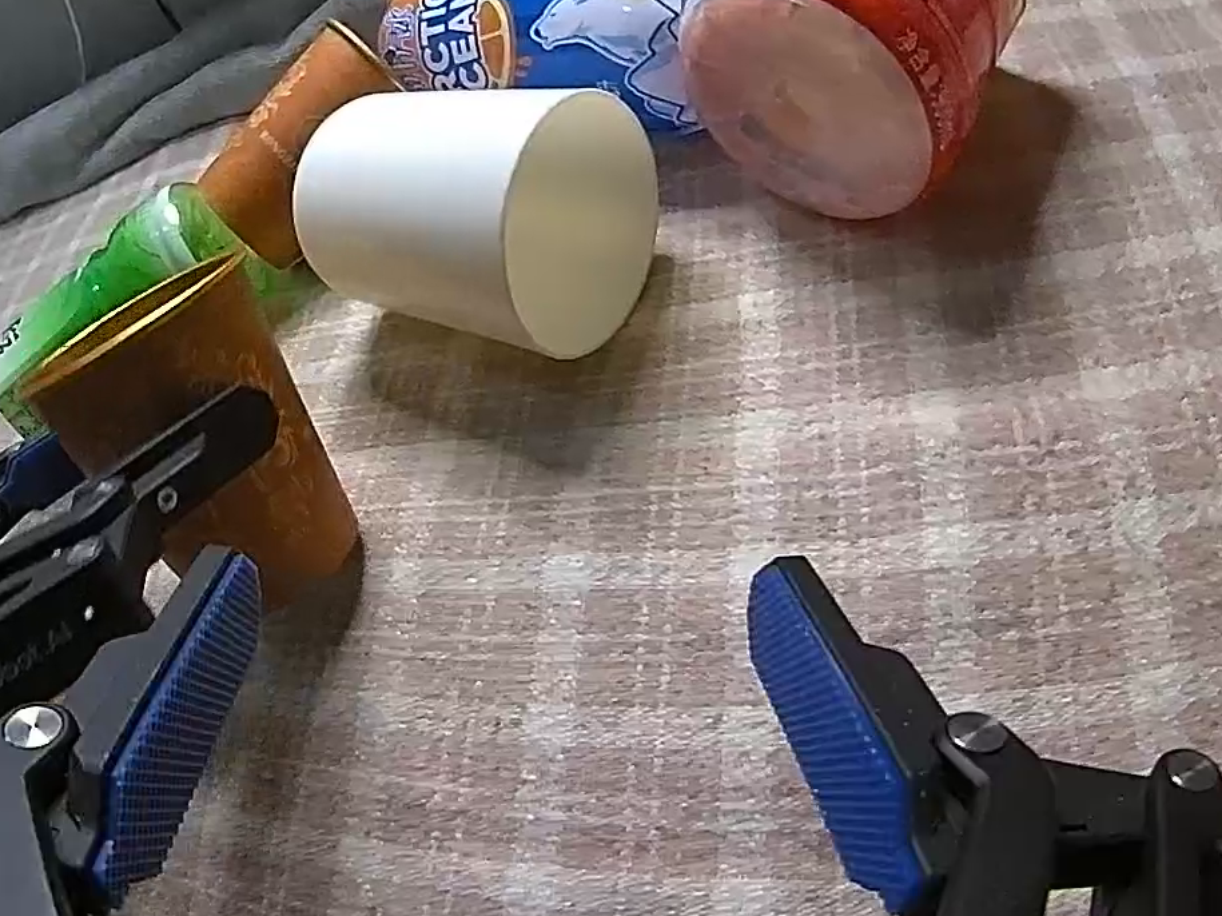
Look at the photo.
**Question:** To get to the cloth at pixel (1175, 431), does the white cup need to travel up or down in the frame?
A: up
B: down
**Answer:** B

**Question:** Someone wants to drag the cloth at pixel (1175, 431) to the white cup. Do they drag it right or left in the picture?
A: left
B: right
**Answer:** A

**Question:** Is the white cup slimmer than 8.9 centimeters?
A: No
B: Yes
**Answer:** B

